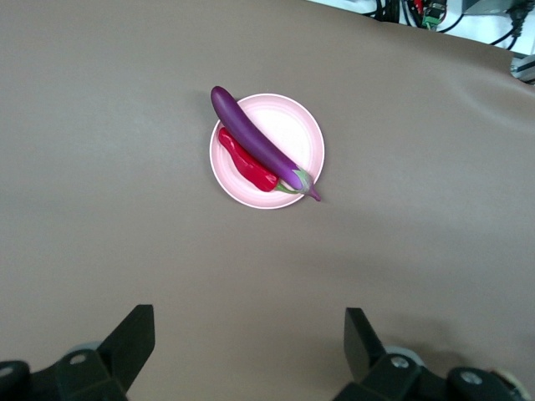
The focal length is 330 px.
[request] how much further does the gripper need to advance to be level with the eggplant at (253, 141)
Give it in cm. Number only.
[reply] 37.1
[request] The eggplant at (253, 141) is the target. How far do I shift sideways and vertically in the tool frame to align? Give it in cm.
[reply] left 1.7, up 13.1
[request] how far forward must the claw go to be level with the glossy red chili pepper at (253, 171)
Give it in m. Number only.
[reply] 0.397
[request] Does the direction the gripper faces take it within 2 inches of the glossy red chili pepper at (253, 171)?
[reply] No
